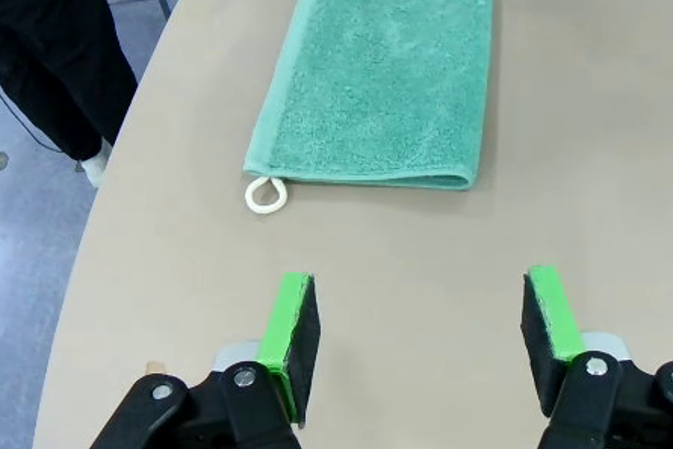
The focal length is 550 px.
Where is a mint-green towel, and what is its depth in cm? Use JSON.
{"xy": [377, 97], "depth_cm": 42.1}
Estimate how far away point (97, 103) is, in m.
1.032
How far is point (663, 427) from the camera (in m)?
0.088
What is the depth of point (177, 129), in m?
0.428
